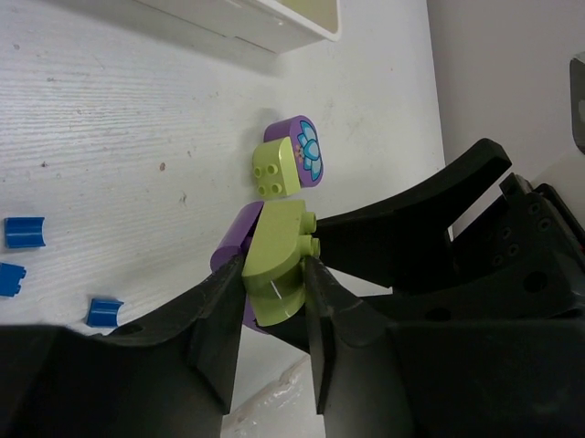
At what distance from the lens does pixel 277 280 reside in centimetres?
13.7

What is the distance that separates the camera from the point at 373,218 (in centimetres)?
18.8

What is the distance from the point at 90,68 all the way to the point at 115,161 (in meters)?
0.056

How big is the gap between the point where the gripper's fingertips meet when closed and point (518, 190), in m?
0.112

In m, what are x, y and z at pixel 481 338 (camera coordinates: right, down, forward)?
(0.018, 0.011, 0.034)

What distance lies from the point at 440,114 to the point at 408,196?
0.584m

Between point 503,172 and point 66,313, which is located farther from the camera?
point 66,313

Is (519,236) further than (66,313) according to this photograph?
No

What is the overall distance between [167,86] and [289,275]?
184 millimetres

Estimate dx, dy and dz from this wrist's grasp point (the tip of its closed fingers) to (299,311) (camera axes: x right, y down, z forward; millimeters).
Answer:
(8, 22, 6)

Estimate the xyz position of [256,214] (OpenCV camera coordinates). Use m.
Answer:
(-0.017, -0.004, 0.164)

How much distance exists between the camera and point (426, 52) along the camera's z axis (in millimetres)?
619

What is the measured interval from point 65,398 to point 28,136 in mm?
207

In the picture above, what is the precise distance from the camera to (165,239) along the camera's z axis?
247 millimetres

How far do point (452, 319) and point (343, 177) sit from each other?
0.981ft

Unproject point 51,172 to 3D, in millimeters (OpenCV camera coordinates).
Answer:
(-135, -29, 197)

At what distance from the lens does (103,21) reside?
0.721 ft

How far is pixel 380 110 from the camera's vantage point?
0.486 meters

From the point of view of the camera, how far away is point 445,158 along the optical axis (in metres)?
0.699

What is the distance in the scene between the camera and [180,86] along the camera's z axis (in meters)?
0.259

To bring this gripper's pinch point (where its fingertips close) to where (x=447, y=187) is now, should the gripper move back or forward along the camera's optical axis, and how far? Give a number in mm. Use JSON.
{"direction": "forward", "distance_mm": 24}

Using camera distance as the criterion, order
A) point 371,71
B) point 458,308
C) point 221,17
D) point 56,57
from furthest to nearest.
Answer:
point 371,71, point 221,17, point 56,57, point 458,308

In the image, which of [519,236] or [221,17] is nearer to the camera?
[519,236]

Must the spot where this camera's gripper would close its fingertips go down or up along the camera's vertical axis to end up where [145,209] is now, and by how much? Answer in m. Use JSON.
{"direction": "up", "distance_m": 0.026}

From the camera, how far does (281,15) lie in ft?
0.833

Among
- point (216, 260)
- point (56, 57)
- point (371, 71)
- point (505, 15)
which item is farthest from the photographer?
point (505, 15)

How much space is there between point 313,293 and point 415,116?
542 mm
